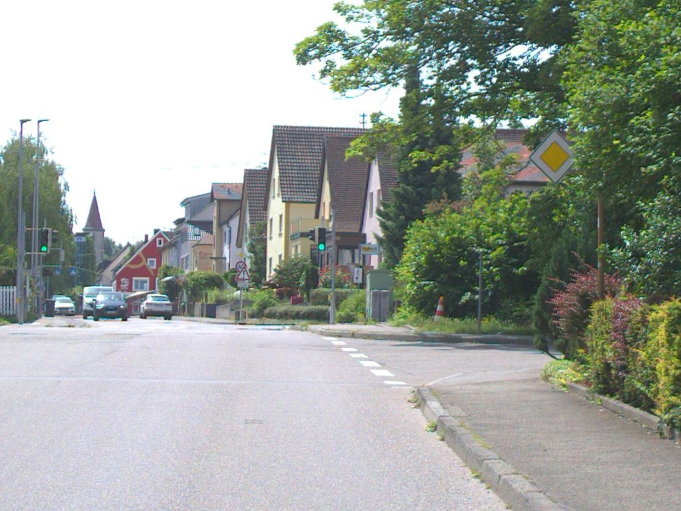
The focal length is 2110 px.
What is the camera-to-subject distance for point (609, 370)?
22.0m

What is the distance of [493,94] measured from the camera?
4638 cm

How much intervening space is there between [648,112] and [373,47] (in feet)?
82.6

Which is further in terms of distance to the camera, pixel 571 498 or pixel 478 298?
pixel 478 298

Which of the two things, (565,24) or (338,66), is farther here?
(338,66)

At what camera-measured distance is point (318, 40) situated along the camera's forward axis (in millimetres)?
44214

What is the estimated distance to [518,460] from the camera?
14.3m

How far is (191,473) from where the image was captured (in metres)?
14.3

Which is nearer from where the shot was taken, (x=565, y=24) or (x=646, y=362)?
(x=646, y=362)

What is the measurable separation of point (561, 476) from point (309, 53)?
3134 centimetres

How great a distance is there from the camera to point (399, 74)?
4543 cm

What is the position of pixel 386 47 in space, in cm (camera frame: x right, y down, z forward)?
(95, -425, 4344)

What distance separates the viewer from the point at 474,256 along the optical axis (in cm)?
5238

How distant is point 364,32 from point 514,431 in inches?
1108

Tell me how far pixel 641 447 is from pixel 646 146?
3.81 metres

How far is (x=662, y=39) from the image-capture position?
17.9 metres

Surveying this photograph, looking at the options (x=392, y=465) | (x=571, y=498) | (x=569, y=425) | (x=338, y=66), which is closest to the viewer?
(x=571, y=498)

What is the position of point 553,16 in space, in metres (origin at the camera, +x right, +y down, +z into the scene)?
(3.96, -4.40, 39.37)

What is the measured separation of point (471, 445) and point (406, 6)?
106ft

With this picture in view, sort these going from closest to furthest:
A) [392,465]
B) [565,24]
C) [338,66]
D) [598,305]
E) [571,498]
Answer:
[571,498], [392,465], [598,305], [565,24], [338,66]

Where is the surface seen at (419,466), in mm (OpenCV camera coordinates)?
(565, 1496, 15060)

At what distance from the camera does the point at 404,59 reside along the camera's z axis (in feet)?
144

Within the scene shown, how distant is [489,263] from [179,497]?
39.2 m
